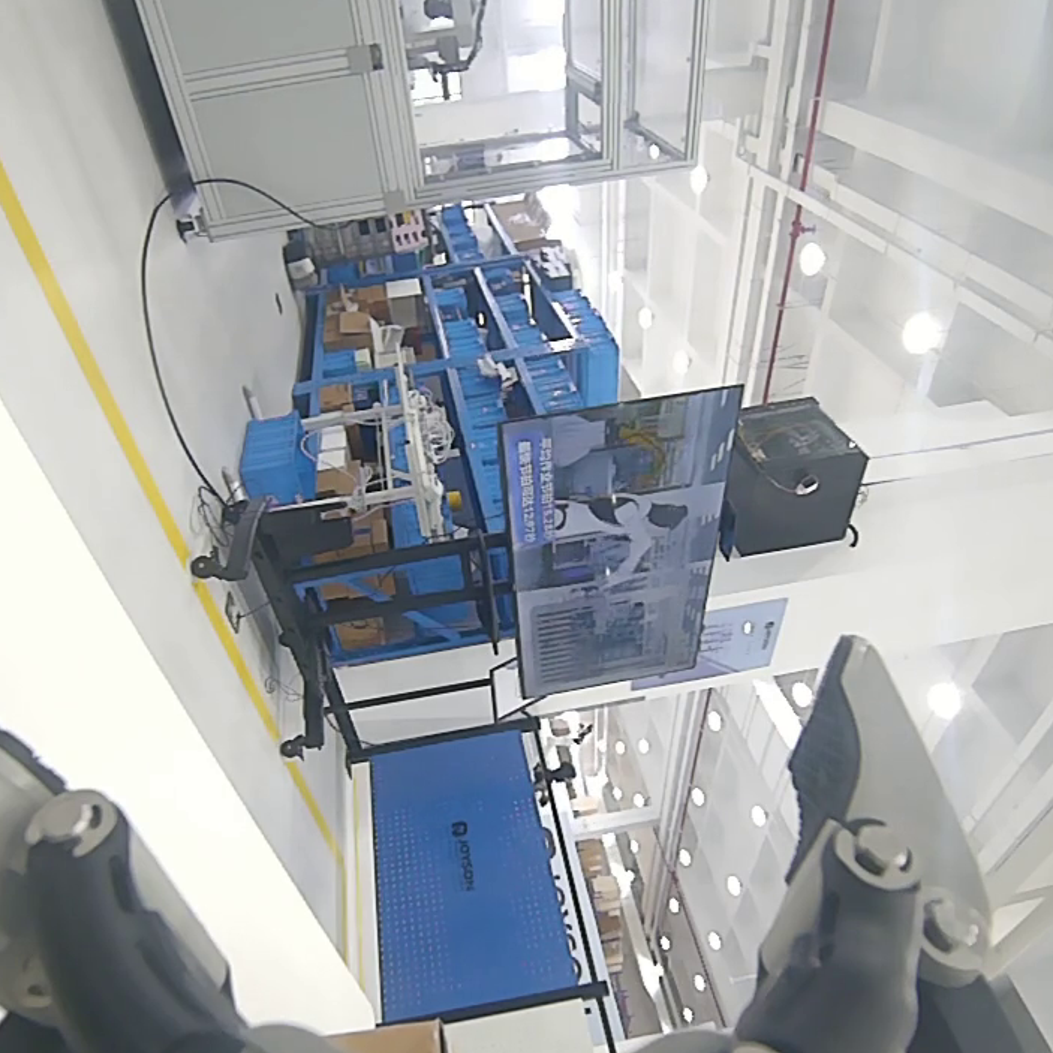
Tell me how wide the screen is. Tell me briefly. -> About 0.86 meters.
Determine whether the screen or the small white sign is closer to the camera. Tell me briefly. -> The screen, it seems.
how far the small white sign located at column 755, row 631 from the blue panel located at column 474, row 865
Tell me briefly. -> Somewhere around 1.98 meters.
